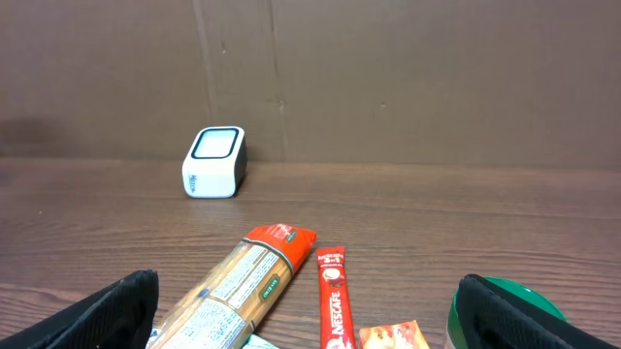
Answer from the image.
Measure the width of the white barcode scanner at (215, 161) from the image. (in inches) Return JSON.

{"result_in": 4.2}

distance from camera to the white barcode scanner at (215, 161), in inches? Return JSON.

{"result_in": 20.3}

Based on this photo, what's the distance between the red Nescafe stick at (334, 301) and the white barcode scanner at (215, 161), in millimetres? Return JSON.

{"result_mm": 310}

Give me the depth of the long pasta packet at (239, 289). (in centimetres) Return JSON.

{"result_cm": 29.1}

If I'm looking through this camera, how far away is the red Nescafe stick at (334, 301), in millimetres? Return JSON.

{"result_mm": 308}

